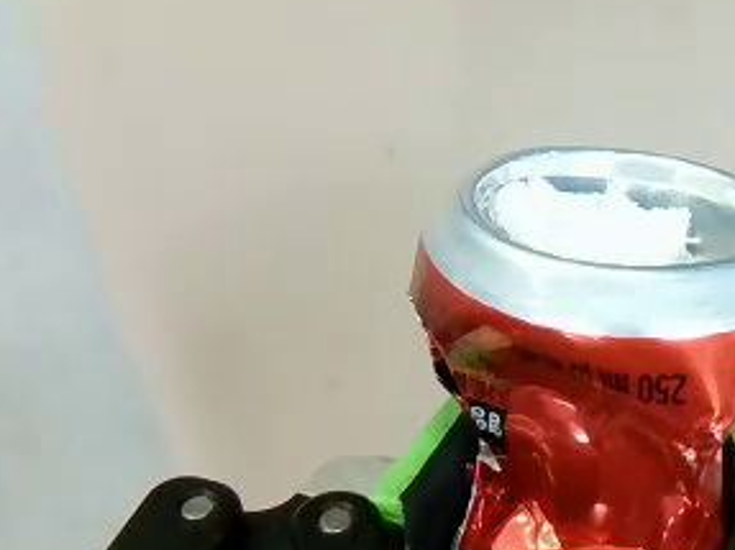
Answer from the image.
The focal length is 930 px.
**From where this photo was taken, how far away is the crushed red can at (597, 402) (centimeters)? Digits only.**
11.0

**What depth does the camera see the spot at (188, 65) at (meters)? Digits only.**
0.375

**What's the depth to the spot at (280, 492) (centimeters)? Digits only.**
38.4

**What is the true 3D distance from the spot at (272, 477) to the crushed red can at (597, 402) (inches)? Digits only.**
11.4

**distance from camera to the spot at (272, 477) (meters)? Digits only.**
0.384

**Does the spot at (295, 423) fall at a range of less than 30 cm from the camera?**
no

